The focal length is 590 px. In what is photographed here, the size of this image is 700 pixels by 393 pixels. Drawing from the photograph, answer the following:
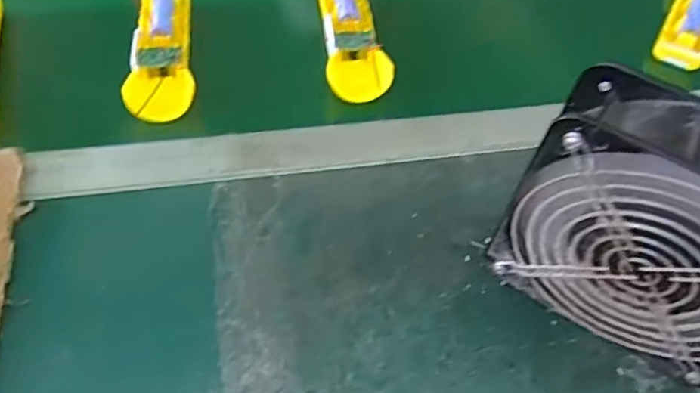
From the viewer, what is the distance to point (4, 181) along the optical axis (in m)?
0.390

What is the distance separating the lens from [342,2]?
520 millimetres

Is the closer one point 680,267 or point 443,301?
point 680,267

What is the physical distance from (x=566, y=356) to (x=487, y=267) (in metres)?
0.070

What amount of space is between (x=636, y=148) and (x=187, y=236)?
27.1 cm

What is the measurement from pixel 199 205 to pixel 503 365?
22.3 centimetres

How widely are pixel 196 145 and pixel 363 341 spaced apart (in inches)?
7.44

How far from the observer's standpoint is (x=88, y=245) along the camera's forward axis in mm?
380

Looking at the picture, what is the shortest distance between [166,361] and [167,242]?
0.080 m

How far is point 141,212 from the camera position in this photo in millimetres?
399

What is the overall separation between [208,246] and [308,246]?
66mm

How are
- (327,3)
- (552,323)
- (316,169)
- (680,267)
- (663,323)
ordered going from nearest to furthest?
(680,267) → (663,323) → (552,323) → (316,169) → (327,3)

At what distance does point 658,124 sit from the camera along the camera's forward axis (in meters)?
0.288

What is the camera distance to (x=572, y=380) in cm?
35.7

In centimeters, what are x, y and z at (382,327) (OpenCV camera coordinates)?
(2.0, 8.0, 36.5)

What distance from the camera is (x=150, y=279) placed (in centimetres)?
37.3

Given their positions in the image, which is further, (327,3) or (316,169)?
(327,3)

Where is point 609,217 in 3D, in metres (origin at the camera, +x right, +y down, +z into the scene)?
(0.128, 0.010, 0.298)

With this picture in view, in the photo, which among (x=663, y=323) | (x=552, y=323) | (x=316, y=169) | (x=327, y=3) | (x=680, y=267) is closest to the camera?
(x=680, y=267)

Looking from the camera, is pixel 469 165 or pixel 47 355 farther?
pixel 469 165

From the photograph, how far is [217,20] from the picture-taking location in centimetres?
103.7

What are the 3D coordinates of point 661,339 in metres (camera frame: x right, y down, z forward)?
(0.174, 0.080, 0.339)

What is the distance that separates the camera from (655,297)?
32.1 cm
